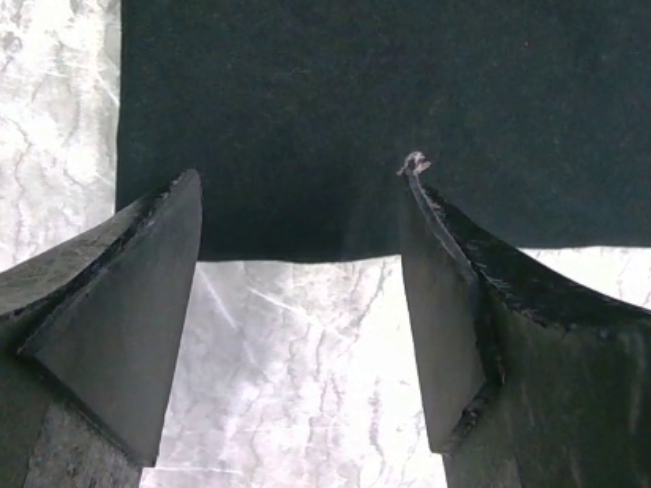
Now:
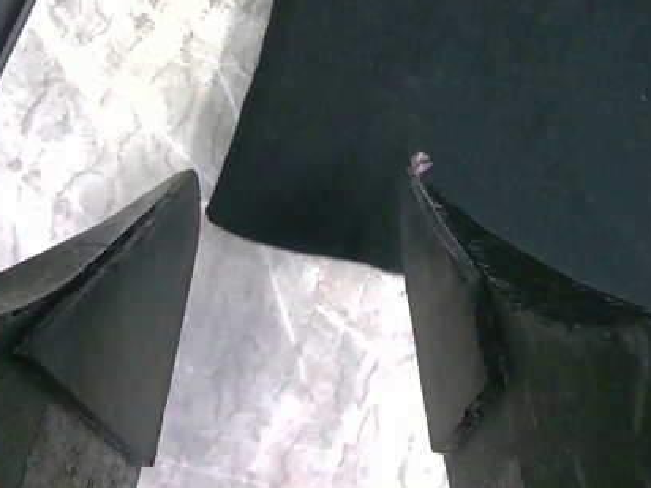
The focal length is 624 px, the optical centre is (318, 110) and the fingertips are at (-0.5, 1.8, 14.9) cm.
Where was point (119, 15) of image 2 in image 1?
out of view
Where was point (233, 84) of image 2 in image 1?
[114, 86]
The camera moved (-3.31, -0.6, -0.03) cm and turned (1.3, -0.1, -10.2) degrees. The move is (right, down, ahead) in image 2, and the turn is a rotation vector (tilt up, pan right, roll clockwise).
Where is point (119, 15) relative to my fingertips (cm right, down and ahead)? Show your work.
Match in image 1: out of view, so can't triangulate
Depth by eye ≈ 17.6 cm
Right of the camera = (x − centre x) × depth / focal length = (119 − 318) × 17.6 / 624 = -5.6 cm
Down from the camera = (y − centre y) × depth / focal length = (15 − 110) × 17.6 / 624 = -2.7 cm
From the fingertips = (right, down, depth) − fingertips = (-5.6, -2.7, 17.6) − (-0.5, 1.8, 14.9) = (-5.1, -4.5, 2.7) cm
Between the fingers? no
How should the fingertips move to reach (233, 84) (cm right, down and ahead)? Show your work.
Match in image 1: (114, 86)
Lens distortion: small
With the camera's turn undone = (114, 86) rotated by (-1.3, 0.1, 10.2) degrees = (122, 65)
Parallax in x = 122 − 233 = -111 px
Pixels from centre = 122 − 318 = -196 px
Depth = (focal length × move right − pixels from centre × move ahead) / parallax = (624 × (-3.31) − (-196) × (-0.03)) / (-111) = (-2065.44 − 5.88) / (-111) = -2071.32 / (-111) = 18.7 cm
Right of the camera = (x − centre x) × depth / focal length = (233 − 318) × 18.7 / 624 = -2.5 cm
Down from the camera = (y − centre y) × depth / focal length = (84 − 110) × 18.7 / 624 = -0.8 cm
From the fingertips = (right, down, depth) − fingertips = (-2.5, -0.8, 18.7) − (-0.5, 1.8, 14.9) = (-2.0, -2.6, 3.8) cm
Between the fingers? no
